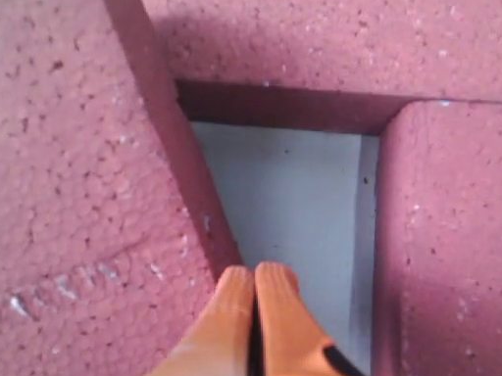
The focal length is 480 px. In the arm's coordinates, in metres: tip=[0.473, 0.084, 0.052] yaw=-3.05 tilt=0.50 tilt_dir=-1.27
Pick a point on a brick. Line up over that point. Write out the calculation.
Brick: pixel (89, 240)
Spot straight below the gripper: (265, 289)
Offset right in the image ≈ -0.041 m
Offset up in the image ≈ 0.014 m
Image right, in the arm's axes = (cos(yaw), sin(yaw)) = (cos(-3.05), sin(-3.05)) = (-0.996, -0.091)
Image up, in the arm's axes = (-sin(yaw), cos(yaw)) = (0.091, -0.996)
Move = offset right × image right + offset up × image up = -0.041 × (-0.996, -0.091) + 0.014 × (0.091, -0.996) = (0.042, -0.010) m
Target = tip + move = (0.473, 0.084) + (0.042, -0.010) = (0.515, 0.074) m
Distance to move = √(0.042² + (-0.010)²) = 0.043 m
Lined up already (within 0.02 m)? 0.043 ≥ 0.02, so no
